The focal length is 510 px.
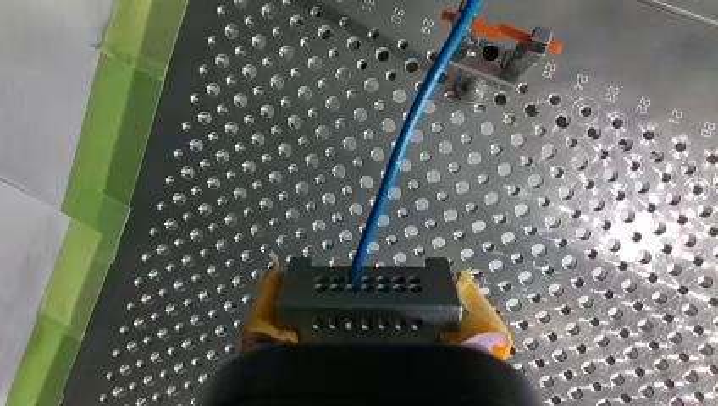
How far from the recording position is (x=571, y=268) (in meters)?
0.330

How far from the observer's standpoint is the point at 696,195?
0.312 meters

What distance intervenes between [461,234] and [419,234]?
0.028 m

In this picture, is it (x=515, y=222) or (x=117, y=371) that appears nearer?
(x=515, y=222)

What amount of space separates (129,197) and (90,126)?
0.057 meters

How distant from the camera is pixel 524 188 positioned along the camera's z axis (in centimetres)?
32.6

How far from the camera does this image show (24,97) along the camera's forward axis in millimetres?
369

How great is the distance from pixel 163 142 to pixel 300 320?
0.894 feet

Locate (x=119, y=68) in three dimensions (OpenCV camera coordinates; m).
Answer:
(-0.167, -0.103, 0.354)

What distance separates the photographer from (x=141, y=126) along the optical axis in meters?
0.357

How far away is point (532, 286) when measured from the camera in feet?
1.097

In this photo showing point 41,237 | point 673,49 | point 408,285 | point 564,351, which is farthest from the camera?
point 41,237

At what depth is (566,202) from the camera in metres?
0.324

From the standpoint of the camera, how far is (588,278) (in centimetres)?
32.9

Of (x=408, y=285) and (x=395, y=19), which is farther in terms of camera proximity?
(x=395, y=19)

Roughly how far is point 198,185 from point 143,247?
0.211ft

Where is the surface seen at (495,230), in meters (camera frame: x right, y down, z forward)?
(0.087, 0.009, 0.333)

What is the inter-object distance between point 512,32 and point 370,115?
17.4 centimetres

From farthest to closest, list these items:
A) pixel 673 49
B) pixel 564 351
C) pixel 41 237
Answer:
pixel 41 237, pixel 564 351, pixel 673 49

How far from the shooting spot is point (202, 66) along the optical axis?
0.346m

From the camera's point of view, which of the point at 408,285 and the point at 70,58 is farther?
the point at 70,58

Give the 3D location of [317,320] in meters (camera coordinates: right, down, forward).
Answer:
(-0.011, 0.026, 0.126)

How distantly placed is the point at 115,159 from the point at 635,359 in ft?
1.240
